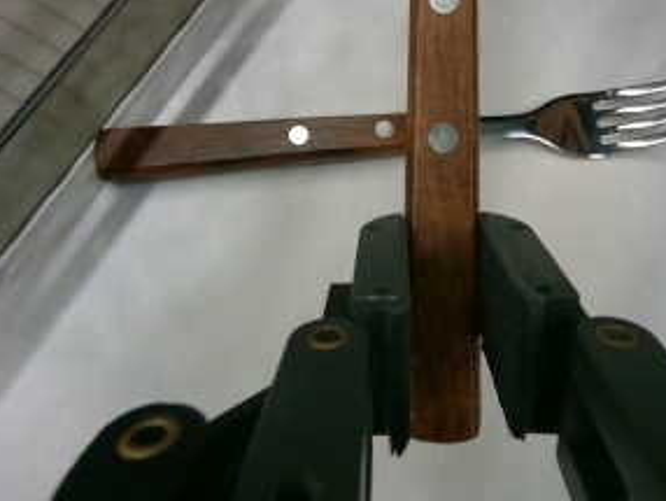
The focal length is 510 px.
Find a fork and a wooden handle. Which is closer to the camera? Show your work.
Fork: pixel (594, 124), depth ≈ 17.6 cm
Wooden handle: pixel (443, 75), depth ≈ 9.0 cm
Compare the depths: 9.0 < 17.6
Answer: wooden handle
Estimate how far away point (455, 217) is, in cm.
9.1
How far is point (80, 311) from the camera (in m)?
0.149
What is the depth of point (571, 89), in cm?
18.1
